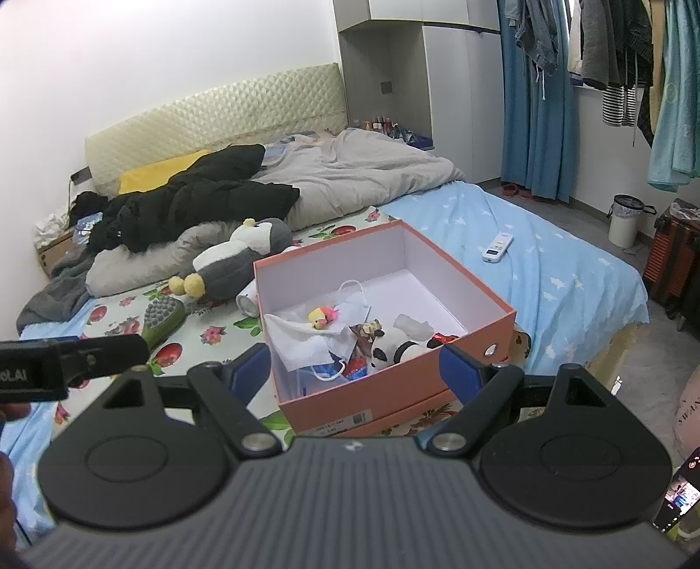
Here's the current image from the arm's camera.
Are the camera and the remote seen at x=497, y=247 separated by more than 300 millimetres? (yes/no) yes
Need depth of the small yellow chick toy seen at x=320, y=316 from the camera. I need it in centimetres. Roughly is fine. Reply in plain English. Measured from the camera, the small yellow chick toy seen at x=320, y=316 is 48 centimetres away.
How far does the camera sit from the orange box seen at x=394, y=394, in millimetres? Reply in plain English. The orange box seen at x=394, y=394 has a depth from the camera of 359 millimetres.
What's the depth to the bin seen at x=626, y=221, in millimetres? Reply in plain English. In this image, the depth of the bin seen at x=626, y=221 is roughly 1477 millimetres.
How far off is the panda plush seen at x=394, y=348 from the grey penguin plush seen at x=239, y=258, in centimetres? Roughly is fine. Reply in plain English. The grey penguin plush seen at x=239, y=258 and the panda plush seen at x=394, y=348 sit about 40 centimetres from each other.
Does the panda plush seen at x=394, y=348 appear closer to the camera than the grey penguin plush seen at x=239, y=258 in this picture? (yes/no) yes
